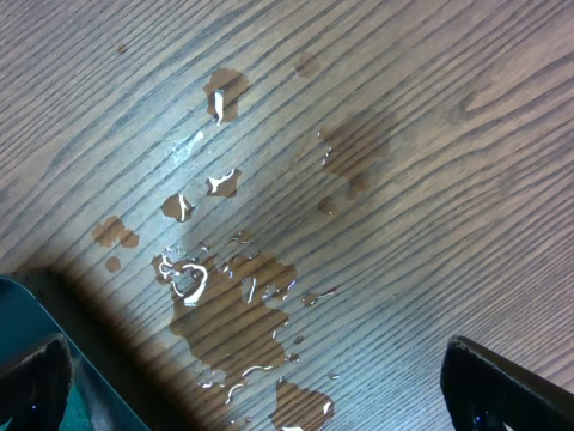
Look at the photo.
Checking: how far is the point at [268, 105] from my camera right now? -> 22.0 centimetres
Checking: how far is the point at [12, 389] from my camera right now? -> 6.9 centimetres
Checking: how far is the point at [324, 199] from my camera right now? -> 22.9 centimetres
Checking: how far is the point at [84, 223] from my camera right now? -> 21.8 centimetres
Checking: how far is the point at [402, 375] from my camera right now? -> 24.7 centimetres
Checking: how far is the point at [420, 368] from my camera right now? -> 24.7 centimetres
